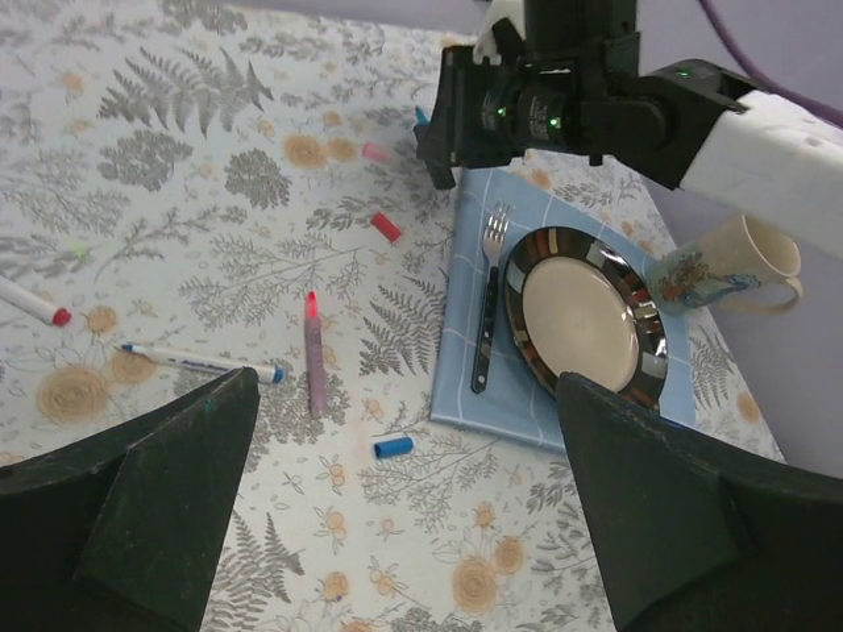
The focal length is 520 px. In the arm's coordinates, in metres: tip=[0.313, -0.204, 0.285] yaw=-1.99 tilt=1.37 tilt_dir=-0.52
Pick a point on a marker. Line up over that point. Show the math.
Marker: at (162, 356)
Going straight down, the gripper lands at: (234, 496)
Error right in the image: about -0.066 m
Error up in the image: about 0.089 m
Image right, in the arm's axes = (cos(yaw), sin(yaw)) = (cos(-1.99), sin(-1.99)) = (-0.407, -0.913)
Image up, in the arm's axes = (-sin(yaw), cos(yaw)) = (0.913, -0.407)
Move = error right * image right + error up * image up = -0.066 * (-0.407, -0.913) + 0.089 * (0.913, -0.407) = (0.108, 0.024) m
New position = tip + move = (0.313, -0.204) + (0.108, 0.024) = (0.421, -0.180) m
Length of the move = sqrt(0.108^2 + 0.024^2) = 0.111 m
Lined up already (within 0.02 m)? 0.111 >= 0.02, so no
